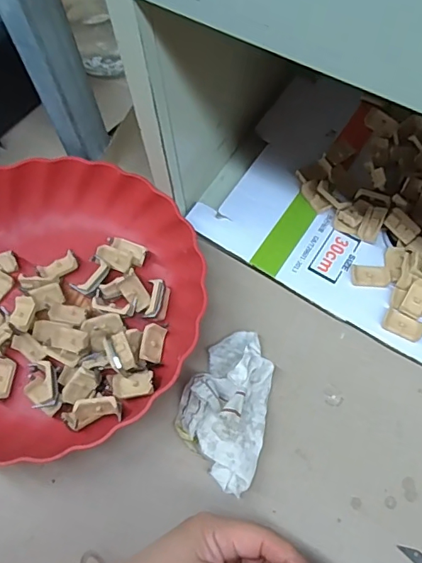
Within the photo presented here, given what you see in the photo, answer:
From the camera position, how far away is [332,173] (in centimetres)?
45.4

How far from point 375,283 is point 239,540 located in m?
0.233

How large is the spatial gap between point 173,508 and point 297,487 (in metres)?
0.094

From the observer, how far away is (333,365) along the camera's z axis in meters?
0.388

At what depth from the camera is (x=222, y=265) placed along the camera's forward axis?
0.414 m

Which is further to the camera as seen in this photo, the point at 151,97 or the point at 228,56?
the point at 228,56

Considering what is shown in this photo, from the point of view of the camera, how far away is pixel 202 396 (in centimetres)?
35.4

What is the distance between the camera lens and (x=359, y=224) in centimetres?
42.0

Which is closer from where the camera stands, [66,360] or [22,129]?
[66,360]

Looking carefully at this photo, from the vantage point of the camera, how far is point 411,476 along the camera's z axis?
0.345m

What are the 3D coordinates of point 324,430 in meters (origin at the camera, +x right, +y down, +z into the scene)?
(0.090, 0.118, 0.366)

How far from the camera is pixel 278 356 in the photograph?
1.292 feet

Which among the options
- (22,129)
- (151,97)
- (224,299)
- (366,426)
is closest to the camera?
(151,97)

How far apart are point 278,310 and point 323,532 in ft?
0.577

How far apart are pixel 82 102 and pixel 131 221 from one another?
103 mm

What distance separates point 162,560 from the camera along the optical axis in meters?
0.268

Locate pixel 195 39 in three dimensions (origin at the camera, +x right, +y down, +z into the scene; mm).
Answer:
(-9, -163, 344)

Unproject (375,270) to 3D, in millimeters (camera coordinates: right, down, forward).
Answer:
(141, -9, 403)

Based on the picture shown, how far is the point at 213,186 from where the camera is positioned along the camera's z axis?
46.7 cm

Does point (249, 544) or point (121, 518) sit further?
point (121, 518)

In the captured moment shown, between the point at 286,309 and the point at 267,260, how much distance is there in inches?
1.82

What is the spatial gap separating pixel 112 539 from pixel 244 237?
26.2cm

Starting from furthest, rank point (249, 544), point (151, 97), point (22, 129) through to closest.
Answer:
point (22, 129) → point (151, 97) → point (249, 544)
